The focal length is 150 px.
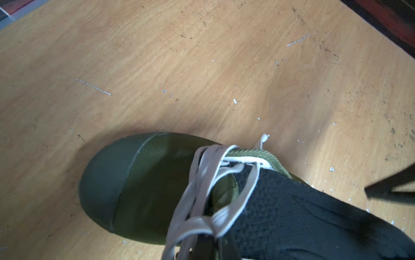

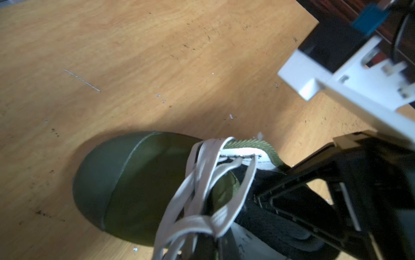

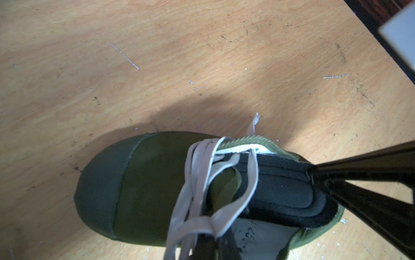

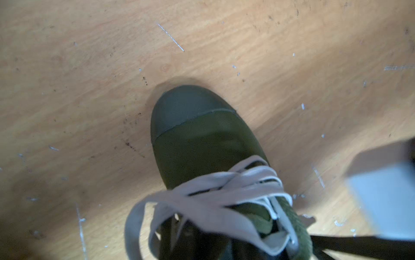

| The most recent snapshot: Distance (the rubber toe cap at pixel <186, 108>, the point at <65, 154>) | 13.7 centimeters. |
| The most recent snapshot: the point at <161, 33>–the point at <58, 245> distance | 24.4 centimeters. |
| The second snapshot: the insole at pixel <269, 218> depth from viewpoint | 12.0 centimeters. |
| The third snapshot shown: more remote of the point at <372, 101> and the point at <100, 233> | The point at <372, 101>. |
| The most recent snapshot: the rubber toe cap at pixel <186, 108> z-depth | 15.8 centimeters. |
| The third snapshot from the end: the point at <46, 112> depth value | 15.9 centimeters. |
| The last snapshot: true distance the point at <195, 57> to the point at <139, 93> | 8.3 centimeters. |
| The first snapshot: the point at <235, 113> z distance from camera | 22.2 centimeters. |
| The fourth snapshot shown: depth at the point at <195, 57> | 18.7 centimeters. |
